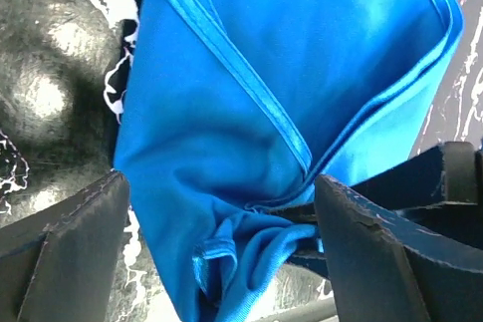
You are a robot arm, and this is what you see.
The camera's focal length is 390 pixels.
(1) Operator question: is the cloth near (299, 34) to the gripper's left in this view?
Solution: No
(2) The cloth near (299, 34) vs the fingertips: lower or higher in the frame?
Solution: Higher
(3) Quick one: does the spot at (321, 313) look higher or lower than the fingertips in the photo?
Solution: Lower
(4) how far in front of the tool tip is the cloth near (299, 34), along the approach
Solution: 9.6 centimetres
